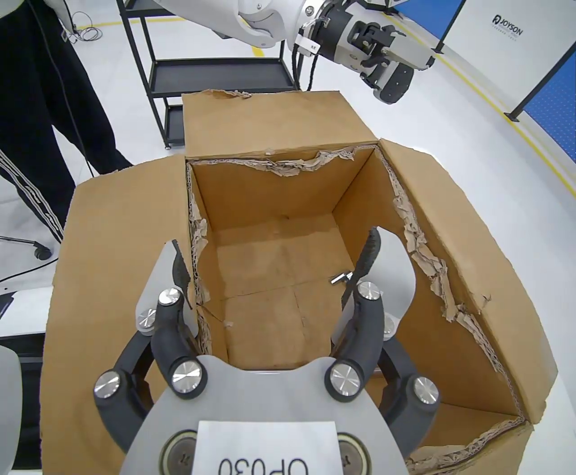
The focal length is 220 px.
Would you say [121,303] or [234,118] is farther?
[234,118]

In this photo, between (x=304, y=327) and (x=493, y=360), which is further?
(x=304, y=327)

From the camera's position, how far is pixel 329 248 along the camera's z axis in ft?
1.196

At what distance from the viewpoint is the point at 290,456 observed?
0.050 meters

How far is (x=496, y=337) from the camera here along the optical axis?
0.164 meters

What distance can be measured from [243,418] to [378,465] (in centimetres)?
3.7

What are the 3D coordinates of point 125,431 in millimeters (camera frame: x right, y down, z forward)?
(-42, 58, 62)

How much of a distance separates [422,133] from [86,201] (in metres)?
2.085

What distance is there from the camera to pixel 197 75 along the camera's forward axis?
99.7 centimetres

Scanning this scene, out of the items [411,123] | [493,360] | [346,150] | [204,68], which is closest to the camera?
[493,360]

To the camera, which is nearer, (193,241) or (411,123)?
(193,241)

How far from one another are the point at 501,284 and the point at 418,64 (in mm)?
248

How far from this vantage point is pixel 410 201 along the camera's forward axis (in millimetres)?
229

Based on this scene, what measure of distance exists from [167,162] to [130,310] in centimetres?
15.1

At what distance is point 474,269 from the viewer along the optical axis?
0.196 meters

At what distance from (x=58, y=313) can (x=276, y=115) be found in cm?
29.2

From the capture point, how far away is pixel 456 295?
0.190 meters

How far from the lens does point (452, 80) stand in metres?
2.064

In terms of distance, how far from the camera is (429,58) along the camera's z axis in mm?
208

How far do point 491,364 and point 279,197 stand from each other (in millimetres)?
288

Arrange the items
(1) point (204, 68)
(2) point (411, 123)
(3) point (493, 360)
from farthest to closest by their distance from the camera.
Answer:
(2) point (411, 123) → (1) point (204, 68) → (3) point (493, 360)

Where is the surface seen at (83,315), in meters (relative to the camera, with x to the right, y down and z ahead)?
(-0.144, 0.062, 0.166)

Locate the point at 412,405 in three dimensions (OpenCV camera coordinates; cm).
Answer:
(4.4, 5.2, 6.2)
